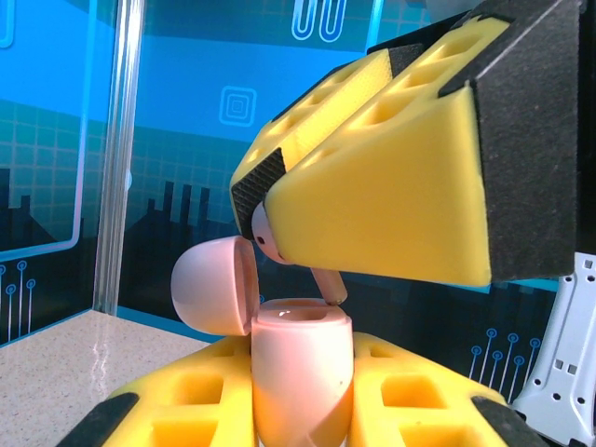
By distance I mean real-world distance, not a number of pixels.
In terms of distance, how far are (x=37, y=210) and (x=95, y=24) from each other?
1.215 feet

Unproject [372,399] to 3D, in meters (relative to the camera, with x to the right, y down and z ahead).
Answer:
(0.012, 0.030, 0.060)

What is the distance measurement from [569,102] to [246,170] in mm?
64

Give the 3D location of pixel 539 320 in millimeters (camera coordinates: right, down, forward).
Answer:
(428, 173, 635)

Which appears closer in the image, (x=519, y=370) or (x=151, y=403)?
(x=151, y=403)

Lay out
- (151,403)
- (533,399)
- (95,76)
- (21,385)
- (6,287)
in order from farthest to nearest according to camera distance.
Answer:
(95,76) → (6,287) → (21,385) → (533,399) → (151,403)

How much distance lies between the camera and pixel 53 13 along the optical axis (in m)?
0.609

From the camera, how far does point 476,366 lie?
666 mm

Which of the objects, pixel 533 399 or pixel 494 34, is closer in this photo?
pixel 494 34

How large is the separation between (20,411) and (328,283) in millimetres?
580

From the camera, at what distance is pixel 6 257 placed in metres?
0.607

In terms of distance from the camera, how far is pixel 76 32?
25.83 inches

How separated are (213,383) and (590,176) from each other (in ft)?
0.325

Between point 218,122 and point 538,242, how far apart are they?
2.409 ft

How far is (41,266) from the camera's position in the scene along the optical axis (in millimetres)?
674

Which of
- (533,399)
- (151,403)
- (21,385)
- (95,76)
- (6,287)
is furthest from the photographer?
(95,76)

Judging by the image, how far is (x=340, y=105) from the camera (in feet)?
0.305

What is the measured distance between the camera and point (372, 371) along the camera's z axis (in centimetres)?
6.9

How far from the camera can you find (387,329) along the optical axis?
70.0 centimetres

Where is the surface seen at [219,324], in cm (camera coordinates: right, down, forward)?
(-1.6, 2.0, 7.3)

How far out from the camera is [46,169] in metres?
0.648

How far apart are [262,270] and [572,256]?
0.695m
